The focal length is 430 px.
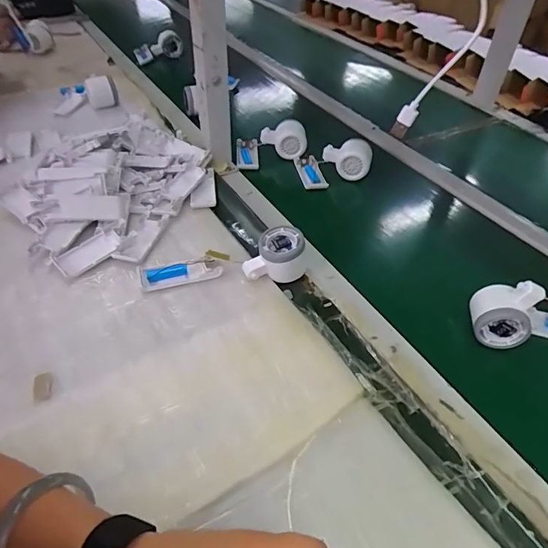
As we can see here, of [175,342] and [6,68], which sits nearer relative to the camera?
[175,342]

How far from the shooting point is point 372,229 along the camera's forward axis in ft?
2.693

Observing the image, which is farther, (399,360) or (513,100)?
(513,100)

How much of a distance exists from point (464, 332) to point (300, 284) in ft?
0.703

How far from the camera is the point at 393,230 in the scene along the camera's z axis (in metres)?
0.822

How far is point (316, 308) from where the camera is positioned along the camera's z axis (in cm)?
53.1

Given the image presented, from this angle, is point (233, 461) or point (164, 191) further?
point (164, 191)

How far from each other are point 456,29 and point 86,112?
1.149 metres

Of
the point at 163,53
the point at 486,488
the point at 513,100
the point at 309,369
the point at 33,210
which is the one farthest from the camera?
the point at 163,53

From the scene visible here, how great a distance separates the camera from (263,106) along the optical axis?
1.148 meters

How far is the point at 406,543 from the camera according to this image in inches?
13.36

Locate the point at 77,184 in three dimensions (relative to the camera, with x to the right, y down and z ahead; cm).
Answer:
(-28.3, -12.9, 62.4)

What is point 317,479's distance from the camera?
37.5 centimetres

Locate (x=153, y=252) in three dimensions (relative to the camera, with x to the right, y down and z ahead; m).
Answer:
(-0.165, -0.030, 0.590)

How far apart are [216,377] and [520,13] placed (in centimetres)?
97.3

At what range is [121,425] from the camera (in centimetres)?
40.7

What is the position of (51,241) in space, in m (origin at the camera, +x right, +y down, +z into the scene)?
(-0.296, -0.043, 0.577)

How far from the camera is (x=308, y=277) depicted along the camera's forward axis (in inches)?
22.26

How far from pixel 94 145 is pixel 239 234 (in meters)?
0.299

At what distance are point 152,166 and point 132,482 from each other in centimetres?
49.7

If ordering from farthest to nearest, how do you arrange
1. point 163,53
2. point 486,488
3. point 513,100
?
point 163,53, point 513,100, point 486,488

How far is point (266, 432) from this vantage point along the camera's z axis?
0.403m

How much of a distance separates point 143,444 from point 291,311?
21.7 cm
